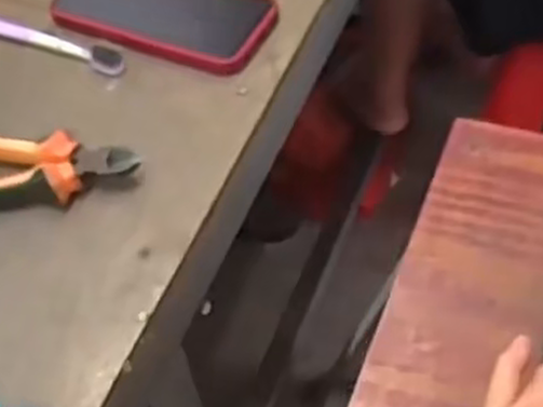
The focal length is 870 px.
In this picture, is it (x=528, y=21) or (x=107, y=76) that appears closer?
(x=107, y=76)

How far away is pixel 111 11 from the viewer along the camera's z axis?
26.48 inches

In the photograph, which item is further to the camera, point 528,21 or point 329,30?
point 528,21

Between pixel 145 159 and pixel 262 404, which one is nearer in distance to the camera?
pixel 145 159

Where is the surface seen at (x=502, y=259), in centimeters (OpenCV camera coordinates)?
(14.5, 3.5, 55.4)

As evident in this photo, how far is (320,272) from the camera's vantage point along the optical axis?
1164 mm

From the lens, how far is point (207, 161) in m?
0.573

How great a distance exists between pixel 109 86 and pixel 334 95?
0.687 meters

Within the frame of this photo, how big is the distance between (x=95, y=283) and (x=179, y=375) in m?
0.109

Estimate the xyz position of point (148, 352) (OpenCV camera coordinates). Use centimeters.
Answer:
(-7.3, 8.8, 50.9)

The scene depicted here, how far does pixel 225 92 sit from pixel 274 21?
0.072 m

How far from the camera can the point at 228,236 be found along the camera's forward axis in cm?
58.7

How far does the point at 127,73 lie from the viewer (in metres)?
0.625

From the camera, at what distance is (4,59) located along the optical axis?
646mm

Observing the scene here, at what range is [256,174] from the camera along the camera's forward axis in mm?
605

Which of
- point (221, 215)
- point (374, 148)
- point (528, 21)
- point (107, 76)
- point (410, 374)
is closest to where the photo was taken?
point (410, 374)

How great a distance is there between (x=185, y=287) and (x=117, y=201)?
0.072m

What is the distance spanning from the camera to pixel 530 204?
1.886ft

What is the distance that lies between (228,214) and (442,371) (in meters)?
0.172

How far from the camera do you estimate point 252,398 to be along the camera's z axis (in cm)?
113.3

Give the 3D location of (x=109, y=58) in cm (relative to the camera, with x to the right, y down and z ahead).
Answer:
(-11.8, -10.6, 63.2)

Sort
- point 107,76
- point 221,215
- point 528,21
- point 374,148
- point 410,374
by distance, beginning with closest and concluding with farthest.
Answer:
point 410,374 → point 221,215 → point 107,76 → point 528,21 → point 374,148

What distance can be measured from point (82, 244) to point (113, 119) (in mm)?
108
